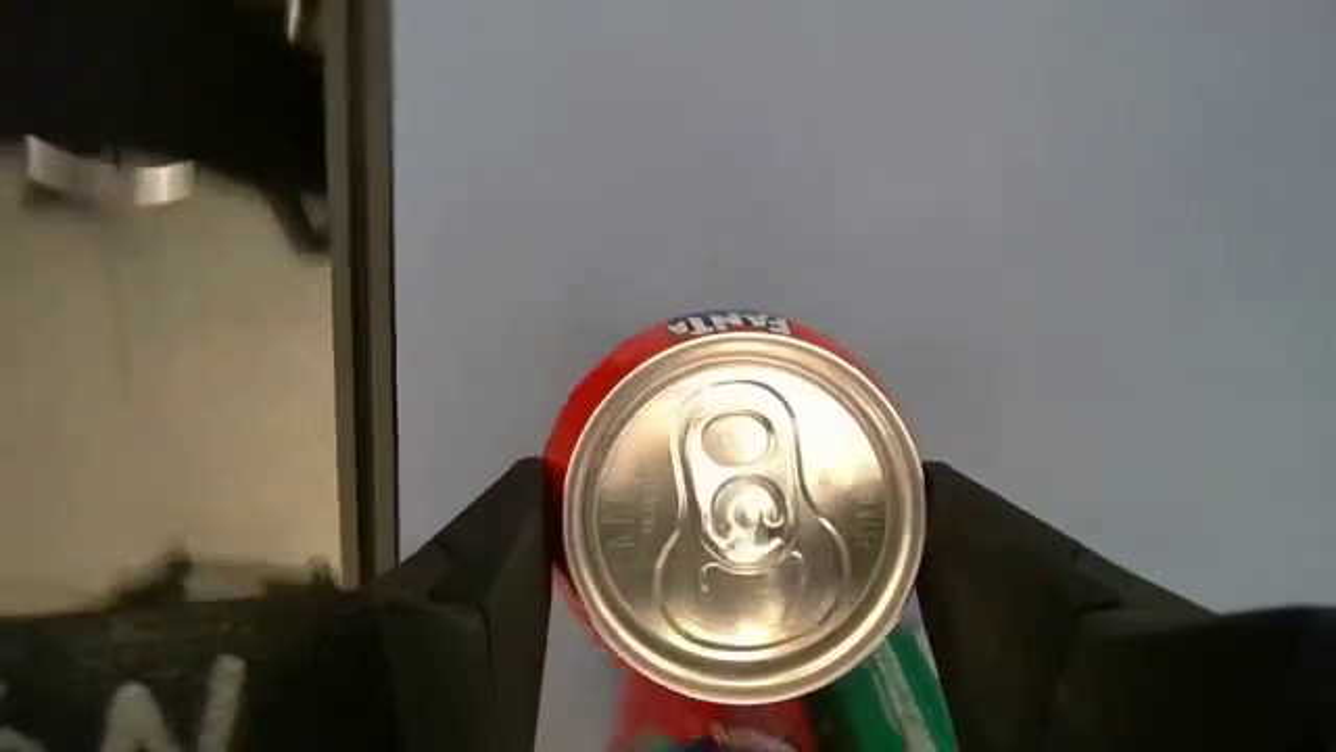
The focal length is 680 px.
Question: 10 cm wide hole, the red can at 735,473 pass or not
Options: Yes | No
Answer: Yes

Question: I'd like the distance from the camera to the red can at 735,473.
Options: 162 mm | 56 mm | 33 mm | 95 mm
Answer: 95 mm

